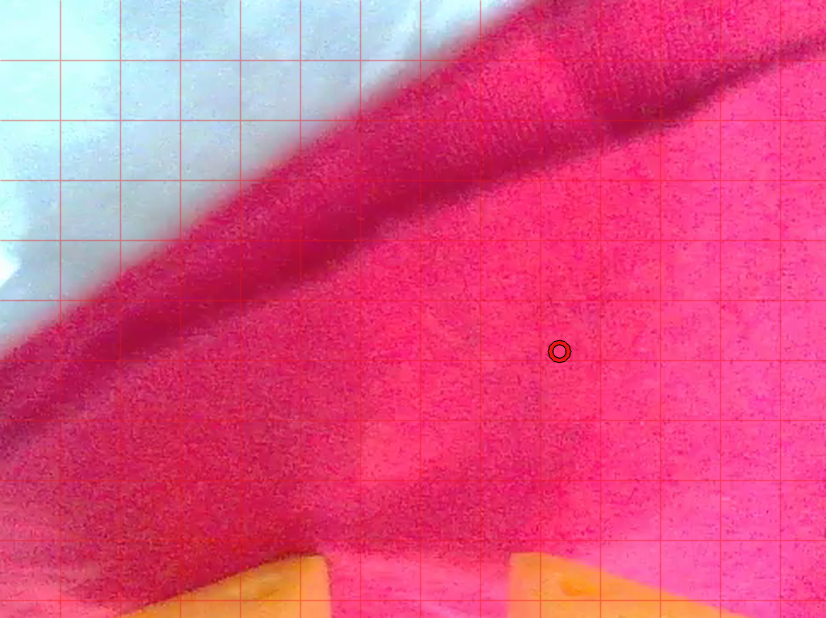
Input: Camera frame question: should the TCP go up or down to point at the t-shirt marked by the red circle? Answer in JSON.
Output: {"value": "up"}
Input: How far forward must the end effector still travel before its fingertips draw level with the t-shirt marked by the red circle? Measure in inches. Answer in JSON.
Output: {"value_in": 0.3}
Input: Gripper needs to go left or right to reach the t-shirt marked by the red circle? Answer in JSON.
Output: {"value": "right"}
